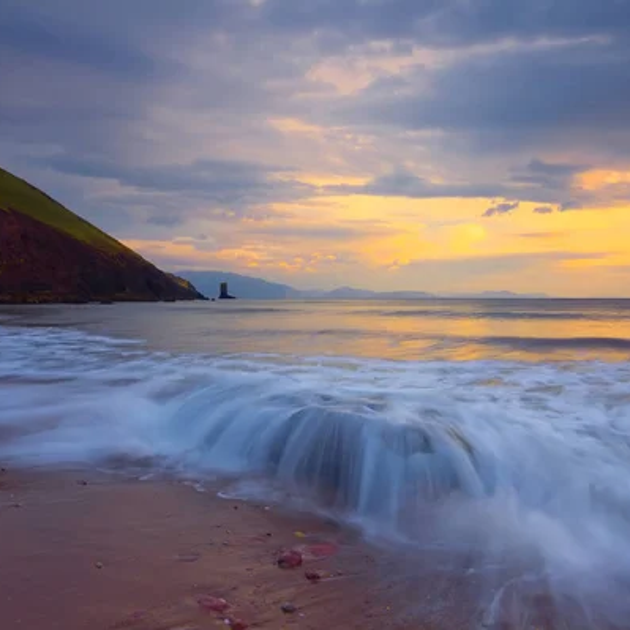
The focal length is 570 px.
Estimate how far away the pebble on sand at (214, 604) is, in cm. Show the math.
Opposite edges: (198, 601), (230, 606)
Physical size ≈ 17.9 cm
Size in the image = sqrt((230 - 198)^2 + (606 - 601)^2) = 32 px
Depth = focal length * physical size / size in the image = 570 * 17.9 / 32 = 318.8 cm
